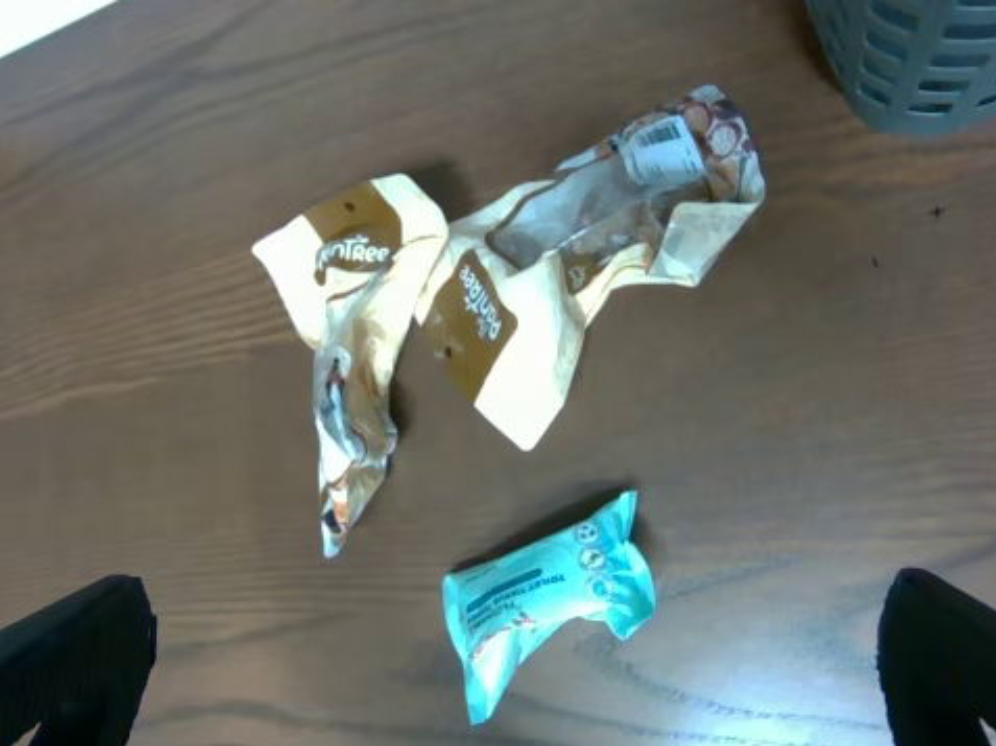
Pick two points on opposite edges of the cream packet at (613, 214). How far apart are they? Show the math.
Physical size: about 21.8 cm
Opposite edges: (452, 374), (727, 103)
Size in the image = sqrt((727 - 452)^2 + (374 - 103)^2) = 386 px
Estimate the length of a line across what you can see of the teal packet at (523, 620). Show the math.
Physical size: about 11.0 cm
Opposite edges: (457, 651), (647, 563)
Size in the image = sqrt((647 - 457)^2 + (651 - 563)^2) = 209 px
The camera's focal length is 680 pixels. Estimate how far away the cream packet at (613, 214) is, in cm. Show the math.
Distance from the camera = focal length * physical size / size in the image = 680 * 21.8 / 386 = 38.4 cm
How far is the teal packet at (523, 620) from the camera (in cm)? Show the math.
Distance from the camera = focal length * physical size / size in the image = 680 * 11.0 / 209 = 35.8 cm
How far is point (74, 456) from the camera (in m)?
0.53
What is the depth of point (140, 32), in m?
0.58
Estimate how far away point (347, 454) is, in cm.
36.6
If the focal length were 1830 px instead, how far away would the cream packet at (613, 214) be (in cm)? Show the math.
Distance from the camera = focal length * physical size / size in the image = 1830 * 21.8 / 386 = 103.4 cm
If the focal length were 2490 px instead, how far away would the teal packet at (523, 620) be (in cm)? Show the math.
Distance from the camera = focal length * physical size / size in the image = 2490 * 11.0 / 209 = 131.1 cm
